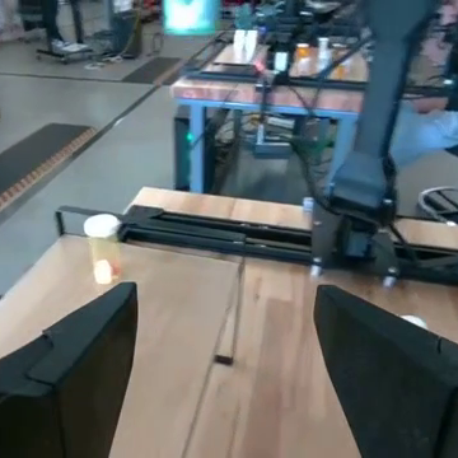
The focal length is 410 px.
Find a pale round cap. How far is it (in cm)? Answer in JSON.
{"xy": [102, 224], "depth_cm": 36.3}
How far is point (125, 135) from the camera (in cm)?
340.6
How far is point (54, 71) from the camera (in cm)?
515.9
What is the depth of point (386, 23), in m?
0.496
